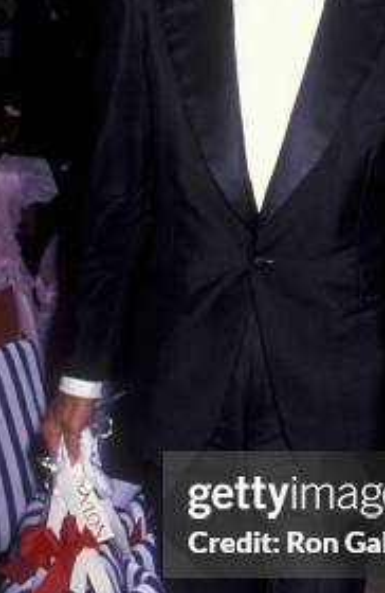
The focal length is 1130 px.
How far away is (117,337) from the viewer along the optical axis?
1716mm

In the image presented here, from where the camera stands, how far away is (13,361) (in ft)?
8.01

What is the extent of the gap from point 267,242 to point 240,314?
12 centimetres

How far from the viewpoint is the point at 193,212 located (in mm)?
1571

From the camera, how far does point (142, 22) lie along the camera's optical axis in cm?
159

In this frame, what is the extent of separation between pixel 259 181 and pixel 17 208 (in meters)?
1.80

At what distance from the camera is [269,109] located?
5.14 ft

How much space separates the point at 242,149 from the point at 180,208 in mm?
127

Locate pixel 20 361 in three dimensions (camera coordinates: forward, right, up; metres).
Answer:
(2.46, -0.37, -0.14)

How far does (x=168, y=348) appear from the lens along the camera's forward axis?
5.32 feet

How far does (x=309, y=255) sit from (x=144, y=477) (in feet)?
1.51

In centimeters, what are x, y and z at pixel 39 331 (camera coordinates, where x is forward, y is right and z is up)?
(343, -46, -10)

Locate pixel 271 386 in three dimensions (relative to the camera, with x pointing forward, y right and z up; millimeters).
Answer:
(1610, 113, -128)

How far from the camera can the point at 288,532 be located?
166cm

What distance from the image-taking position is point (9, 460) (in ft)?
8.03

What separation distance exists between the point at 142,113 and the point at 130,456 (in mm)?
522

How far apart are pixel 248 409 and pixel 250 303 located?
0.17 metres

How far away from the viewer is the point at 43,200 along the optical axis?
3370 mm
